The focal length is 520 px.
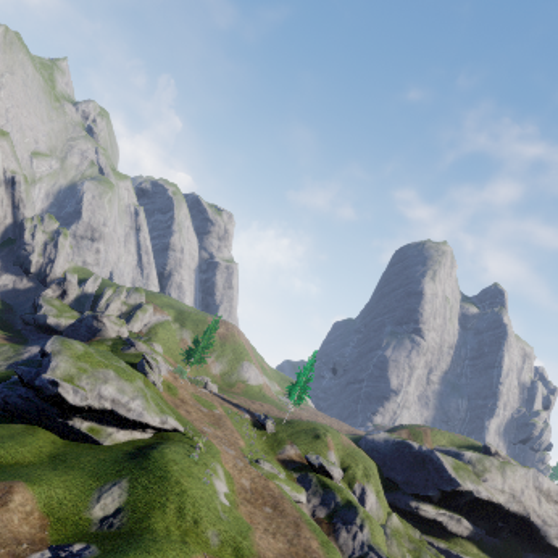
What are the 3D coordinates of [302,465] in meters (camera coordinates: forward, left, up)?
(56.08, -2.50, -21.06)

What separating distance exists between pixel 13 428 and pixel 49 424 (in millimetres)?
2873

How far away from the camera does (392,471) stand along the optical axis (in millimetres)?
67068

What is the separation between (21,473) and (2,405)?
1211 centimetres

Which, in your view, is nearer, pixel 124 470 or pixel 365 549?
pixel 124 470

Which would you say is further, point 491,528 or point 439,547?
point 491,528

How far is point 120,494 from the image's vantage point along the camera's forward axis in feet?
102

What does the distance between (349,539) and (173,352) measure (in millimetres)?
39734

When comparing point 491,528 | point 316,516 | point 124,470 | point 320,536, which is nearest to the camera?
point 124,470

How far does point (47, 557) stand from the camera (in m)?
24.4

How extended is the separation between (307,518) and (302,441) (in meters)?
21.3

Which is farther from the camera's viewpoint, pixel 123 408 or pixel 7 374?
pixel 7 374

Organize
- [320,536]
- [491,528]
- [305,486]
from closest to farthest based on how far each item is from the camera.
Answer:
[320,536] → [305,486] → [491,528]

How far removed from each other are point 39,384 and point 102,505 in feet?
38.9

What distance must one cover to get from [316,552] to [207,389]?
35.1 metres

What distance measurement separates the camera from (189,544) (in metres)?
28.6

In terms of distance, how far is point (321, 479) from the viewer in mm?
52822

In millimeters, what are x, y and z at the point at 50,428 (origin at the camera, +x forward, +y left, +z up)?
(39141, 18842, -12329)

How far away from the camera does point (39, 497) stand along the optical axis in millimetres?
28937

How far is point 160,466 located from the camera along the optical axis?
33919mm

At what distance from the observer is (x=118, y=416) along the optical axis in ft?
131

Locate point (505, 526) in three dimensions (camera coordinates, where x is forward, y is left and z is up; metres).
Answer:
(67.17, -29.00, -32.44)

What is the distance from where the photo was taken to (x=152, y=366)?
174 ft
